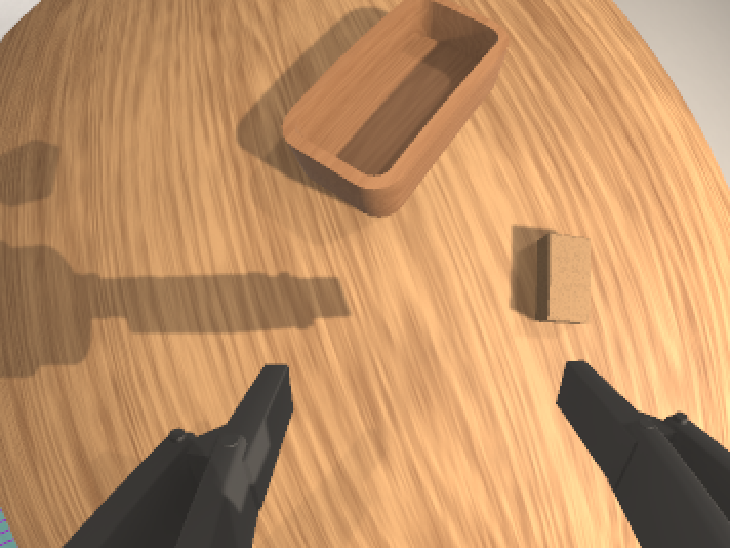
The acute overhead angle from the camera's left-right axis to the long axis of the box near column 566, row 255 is 85°.
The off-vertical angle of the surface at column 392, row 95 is 90°.
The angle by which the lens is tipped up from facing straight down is 11°.
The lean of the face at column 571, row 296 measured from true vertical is 90°.
